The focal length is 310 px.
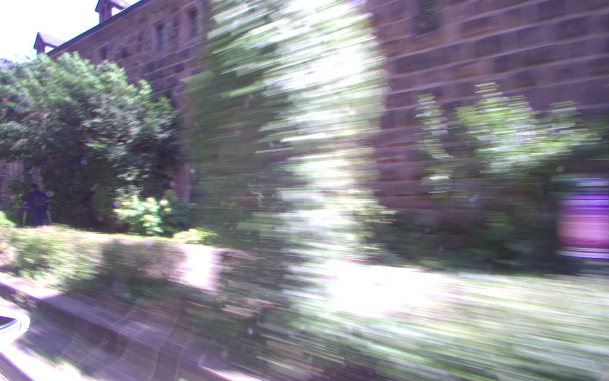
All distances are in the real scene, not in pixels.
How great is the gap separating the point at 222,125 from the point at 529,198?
5462 mm

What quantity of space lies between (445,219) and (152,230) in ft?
28.1

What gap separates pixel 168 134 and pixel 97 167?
10.0 feet

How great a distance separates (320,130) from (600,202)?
4.55 metres

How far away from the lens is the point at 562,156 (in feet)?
14.9

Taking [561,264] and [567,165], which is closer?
[567,165]

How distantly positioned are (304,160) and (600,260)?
4575 mm

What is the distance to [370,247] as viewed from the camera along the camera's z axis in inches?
249

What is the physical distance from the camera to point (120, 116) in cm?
998

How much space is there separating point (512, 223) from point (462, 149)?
2.24 meters

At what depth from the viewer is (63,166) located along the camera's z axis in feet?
39.9

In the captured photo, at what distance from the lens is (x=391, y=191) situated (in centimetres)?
782

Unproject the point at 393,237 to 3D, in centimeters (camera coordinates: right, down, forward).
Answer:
(179, 81, 627)

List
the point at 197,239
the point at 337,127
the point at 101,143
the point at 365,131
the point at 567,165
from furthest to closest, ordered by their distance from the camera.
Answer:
the point at 101,143, the point at 197,239, the point at 567,165, the point at 365,131, the point at 337,127

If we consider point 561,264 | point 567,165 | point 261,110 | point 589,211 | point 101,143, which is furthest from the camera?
point 101,143

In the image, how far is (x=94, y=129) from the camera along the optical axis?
10879 millimetres

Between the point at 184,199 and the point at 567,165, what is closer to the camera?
the point at 567,165

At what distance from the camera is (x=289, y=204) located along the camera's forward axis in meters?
1.89

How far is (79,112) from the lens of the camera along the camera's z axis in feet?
31.9

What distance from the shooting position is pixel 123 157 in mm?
10261

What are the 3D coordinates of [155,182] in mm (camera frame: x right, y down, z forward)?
(-5297, -481, 11019)

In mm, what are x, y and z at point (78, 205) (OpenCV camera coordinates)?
(-8604, 325, 11833)
